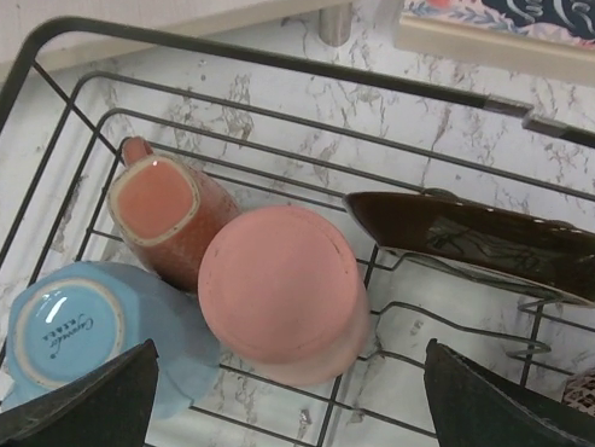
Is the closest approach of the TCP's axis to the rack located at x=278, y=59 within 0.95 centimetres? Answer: no
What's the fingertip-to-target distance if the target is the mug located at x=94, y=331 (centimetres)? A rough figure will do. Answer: About 9 centimetres straight-line.
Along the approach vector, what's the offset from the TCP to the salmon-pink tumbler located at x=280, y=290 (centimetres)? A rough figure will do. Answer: Approx. 3 centimetres.
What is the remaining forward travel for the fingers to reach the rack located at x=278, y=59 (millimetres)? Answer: It's 159 millimetres.
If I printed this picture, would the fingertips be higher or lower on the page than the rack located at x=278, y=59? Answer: The fingertips are lower in the picture.
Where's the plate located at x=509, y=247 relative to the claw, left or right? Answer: From what I can see, right.
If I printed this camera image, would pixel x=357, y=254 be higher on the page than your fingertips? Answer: Yes.
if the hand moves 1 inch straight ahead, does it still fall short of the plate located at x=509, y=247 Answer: yes
